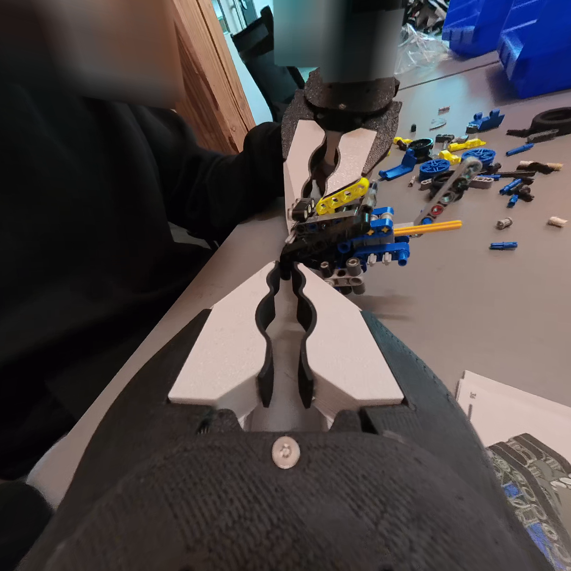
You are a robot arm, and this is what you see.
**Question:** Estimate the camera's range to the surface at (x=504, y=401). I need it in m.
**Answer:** 0.129 metres

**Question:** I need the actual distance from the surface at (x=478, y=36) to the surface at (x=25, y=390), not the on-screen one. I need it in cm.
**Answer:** 96.6 centimetres

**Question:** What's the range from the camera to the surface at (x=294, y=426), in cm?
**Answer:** 15.5 centimetres

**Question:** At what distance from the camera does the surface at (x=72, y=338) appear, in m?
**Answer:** 0.243 metres

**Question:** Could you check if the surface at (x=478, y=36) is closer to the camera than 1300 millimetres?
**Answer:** yes

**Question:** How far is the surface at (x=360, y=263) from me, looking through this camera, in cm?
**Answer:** 14.3 centimetres

